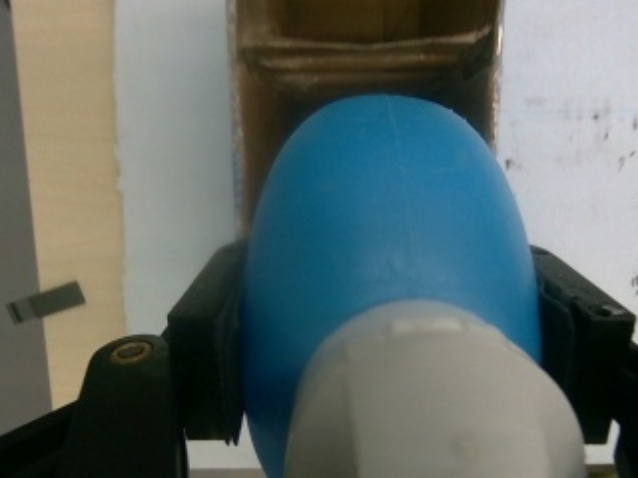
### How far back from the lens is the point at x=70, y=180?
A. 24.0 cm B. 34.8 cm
B.

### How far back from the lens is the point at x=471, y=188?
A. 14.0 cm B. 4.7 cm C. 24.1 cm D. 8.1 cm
D.

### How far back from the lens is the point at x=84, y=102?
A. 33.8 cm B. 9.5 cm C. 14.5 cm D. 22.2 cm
A.

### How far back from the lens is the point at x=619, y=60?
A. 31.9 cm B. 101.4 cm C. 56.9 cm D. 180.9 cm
A.

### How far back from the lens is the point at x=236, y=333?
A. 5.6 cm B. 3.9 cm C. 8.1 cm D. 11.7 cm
C.

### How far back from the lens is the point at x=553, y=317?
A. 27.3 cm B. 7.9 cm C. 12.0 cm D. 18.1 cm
B.

